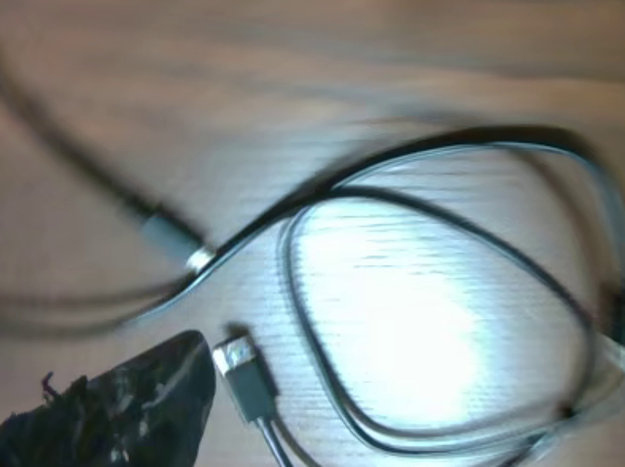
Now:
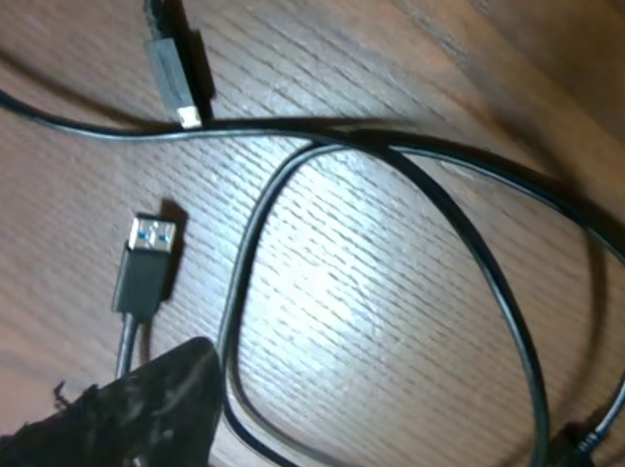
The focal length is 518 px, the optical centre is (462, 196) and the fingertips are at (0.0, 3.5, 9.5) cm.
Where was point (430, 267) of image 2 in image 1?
[427, 245]
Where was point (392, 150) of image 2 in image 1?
[344, 185]
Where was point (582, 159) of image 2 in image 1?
[469, 101]
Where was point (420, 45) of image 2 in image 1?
[311, 103]
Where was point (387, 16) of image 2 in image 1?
[277, 101]
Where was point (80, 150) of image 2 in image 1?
[150, 329]
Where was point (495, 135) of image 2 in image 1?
[406, 126]
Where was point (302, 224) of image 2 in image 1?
[325, 278]
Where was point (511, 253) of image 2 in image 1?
[469, 197]
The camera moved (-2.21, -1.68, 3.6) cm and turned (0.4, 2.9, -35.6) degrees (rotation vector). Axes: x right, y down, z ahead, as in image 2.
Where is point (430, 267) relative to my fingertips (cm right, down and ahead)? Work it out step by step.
Same point in image 1: (427, 245)
Lens distortion: small
Corrected for the turn = (427, 245) rotated by (-0.4, -2.9, 35.6) degrees = (379, 211)
Parallax in y = 211 − 267 = -56 px
Pixels from centre = 211 − 196 = 15 px
Depth = (focal length × move down − pixels from centre × move ahead) ÷ parallax = (518 × (-1.68) − 15 × 3.6) ÷ (-56) = (-870.24 − 54) ÷ (-56) = -924.24 ÷ (-56) = 16.5 cm
Right of the camera = (x − centre x) × depth ÷ focal length = (430 − 462) × 16.5 ÷ 518 = -1.0 cm
Down from the camera = (y − centre y) × depth ÷ focal length = (267 − 196) × 16.5 ÷ 518 = 2.3 cm
Offset = (right, down, depth) − fingertips = (-1.0, 2.3, 16.5) − (0.0, 3.5, 9.5) = (-1.0, -1.2, 7.0) cm
Between the fingers? no
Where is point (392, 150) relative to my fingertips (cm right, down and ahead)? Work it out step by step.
Same point in image 1: (344, 185)
Lens distortion: small
Corrected for the turn = (344, 185) rotated by (-0.4, -2.9, 35.6) degrees = (346, 113)
Parallax in x = 346 − 392 = -46 px
Pixels from centre = 346 − 462 = -116 px
Depth = (focal length × move right − pixels from centre × move ahead) ÷ parallax = (518 × (-2.21) − (-116) × 3.6) ÷ (-46) = (-1144.78 − (-417.6)) ÷ (-46) = -727.18 ÷ (-46) = 15.8 cm
Right of the camera = (x − centre x) × depth ÷ focal length = (392 − 462) × 15.8 ÷ 518 = -2.1 cm
Down from the camera = (y − centre y) × depth ÷ focal length = (150 − 196) × 15.8 ÷ 518 = -1.4 cm
Offset = (right, down, depth) − fingertips = (-2.1, -1.4, 15.8) − (0.0, 3.5, 9.5) = (-2.1, -4.9, 6.3) cm
Between the fingers? no
